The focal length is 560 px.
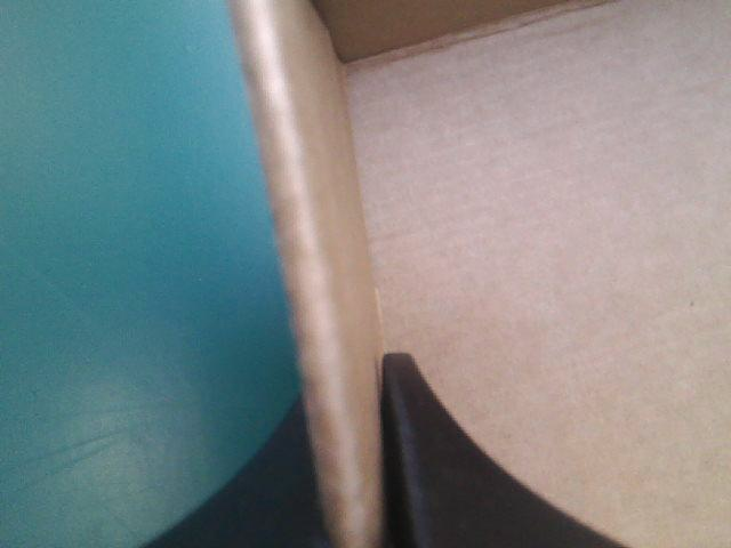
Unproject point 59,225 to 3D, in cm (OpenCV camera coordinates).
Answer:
(-11.9, -0.8, 22.6)

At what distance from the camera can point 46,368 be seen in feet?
0.75

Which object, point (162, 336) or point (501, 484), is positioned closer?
point (501, 484)

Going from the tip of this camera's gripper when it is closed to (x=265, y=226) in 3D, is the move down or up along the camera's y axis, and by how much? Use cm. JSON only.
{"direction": "up", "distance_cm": 3.9}

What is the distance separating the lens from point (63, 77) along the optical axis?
0.735 feet

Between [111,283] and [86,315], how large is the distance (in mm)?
16

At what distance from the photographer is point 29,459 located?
22.8 centimetres

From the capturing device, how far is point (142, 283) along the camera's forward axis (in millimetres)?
226

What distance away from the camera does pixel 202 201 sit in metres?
0.22

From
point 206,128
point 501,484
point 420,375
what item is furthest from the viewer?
point 206,128

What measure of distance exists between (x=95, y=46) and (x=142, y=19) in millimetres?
21

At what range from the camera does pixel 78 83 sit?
224 millimetres

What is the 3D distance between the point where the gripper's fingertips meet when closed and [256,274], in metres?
0.12

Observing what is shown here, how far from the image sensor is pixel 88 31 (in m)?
0.22

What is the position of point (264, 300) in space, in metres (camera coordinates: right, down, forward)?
(-0.039, 0.022, 0.225)

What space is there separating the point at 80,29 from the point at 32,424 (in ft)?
0.52

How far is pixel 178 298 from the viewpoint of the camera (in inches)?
8.89

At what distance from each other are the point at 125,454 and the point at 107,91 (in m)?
0.14

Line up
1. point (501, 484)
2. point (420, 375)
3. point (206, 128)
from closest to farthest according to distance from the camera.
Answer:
point (501, 484)
point (420, 375)
point (206, 128)

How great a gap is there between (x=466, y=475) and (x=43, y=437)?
0.703 ft

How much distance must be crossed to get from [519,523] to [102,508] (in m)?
0.22

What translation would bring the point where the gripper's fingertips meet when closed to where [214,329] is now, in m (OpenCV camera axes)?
(-0.060, 0.002, 0.106)

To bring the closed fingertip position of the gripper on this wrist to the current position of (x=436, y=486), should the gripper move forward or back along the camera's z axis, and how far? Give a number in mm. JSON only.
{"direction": "back", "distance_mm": 50}

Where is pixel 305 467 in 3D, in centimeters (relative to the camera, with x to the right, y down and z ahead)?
(-0.7, 3.0, 7.6)

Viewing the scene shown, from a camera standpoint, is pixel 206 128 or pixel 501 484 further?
pixel 206 128

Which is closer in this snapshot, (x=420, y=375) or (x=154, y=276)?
(x=420, y=375)

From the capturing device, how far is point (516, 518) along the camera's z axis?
6.2 centimetres
